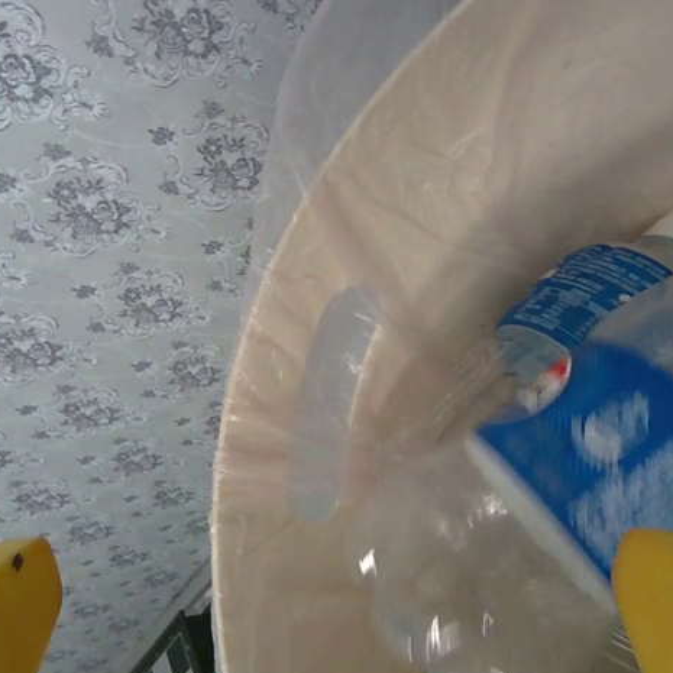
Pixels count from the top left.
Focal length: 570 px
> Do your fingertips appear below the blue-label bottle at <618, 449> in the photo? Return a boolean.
True
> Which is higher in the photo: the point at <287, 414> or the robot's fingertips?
The point at <287, 414>
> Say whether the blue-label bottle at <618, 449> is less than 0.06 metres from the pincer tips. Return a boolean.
False
